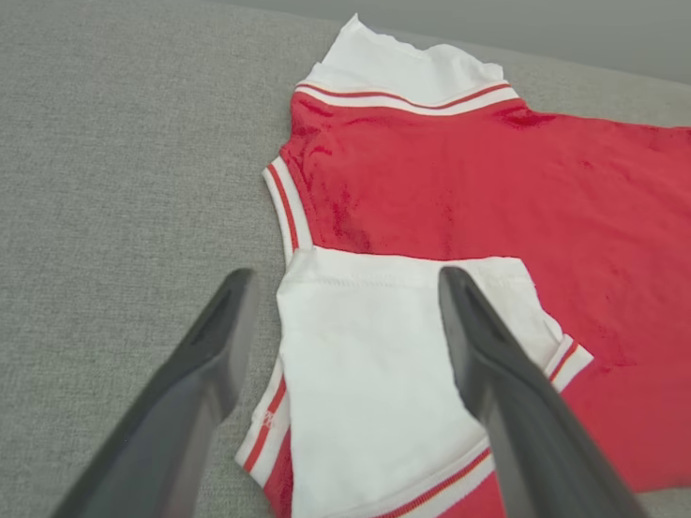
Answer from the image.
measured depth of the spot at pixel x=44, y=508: 165 millimetres
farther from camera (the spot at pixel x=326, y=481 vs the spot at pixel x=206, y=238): the spot at pixel x=206, y=238
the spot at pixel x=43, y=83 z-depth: 271 millimetres
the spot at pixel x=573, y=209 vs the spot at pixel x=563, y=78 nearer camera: the spot at pixel x=573, y=209
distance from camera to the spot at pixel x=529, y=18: 604 millimetres
